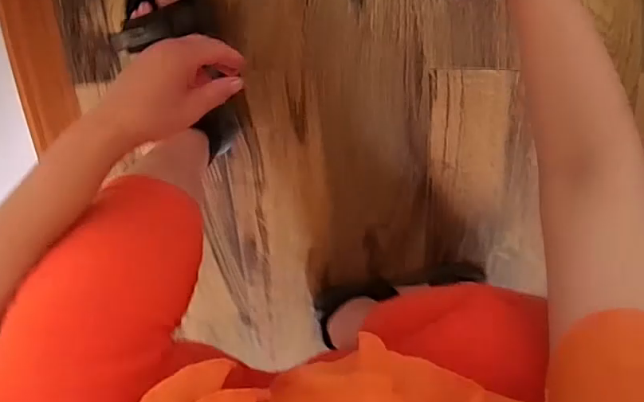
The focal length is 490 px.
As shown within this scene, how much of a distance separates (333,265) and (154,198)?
34.0cm

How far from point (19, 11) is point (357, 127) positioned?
43.6cm

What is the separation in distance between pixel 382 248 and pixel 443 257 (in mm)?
81

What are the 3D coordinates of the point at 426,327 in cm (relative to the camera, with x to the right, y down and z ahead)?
(7.8, 8.9, 33.8)

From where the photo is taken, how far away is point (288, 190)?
613 mm

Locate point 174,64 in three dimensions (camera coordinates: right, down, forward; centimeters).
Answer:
(-9.9, -9.5, 31.8)

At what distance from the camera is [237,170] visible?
2.009 feet

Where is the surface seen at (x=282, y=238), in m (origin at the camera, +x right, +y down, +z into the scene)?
(-0.052, 0.050, 0.650)

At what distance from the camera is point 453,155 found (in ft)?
1.776

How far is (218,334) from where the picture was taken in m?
0.778

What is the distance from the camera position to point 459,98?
1.657 feet

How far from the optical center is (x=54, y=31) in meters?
0.542

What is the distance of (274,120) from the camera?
567 millimetres

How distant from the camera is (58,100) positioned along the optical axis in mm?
570

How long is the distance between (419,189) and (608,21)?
11.58 inches

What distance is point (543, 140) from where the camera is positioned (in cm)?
28.9
